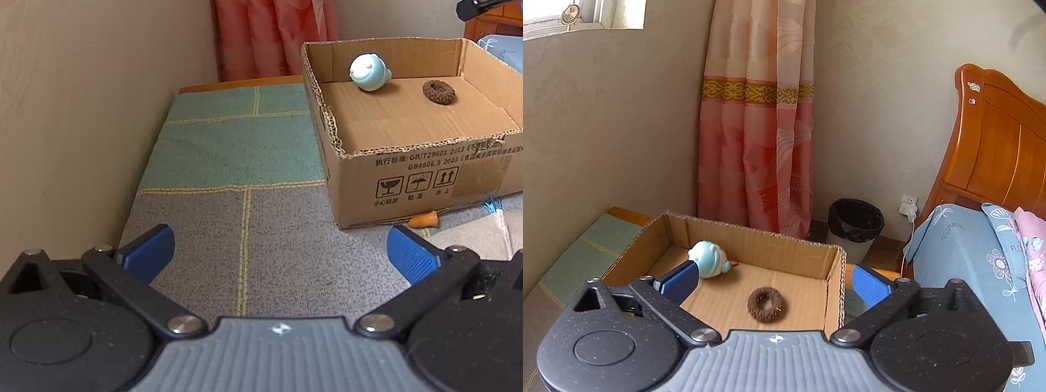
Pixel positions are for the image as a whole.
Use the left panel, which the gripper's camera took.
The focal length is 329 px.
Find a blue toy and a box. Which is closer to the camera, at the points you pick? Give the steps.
Blue toy: pixel (369, 72), depth ≈ 38.3 cm
Box: pixel (452, 171), depth ≈ 22.6 cm
Depths: 22.6 < 38.3
Closer to the camera: box
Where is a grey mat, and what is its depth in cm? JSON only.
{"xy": [285, 242], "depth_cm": 25.0}
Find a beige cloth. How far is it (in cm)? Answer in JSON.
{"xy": [500, 237], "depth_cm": 18.7}
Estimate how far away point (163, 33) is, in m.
0.435
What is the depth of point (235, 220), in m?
0.273
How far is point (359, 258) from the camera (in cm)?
23.5
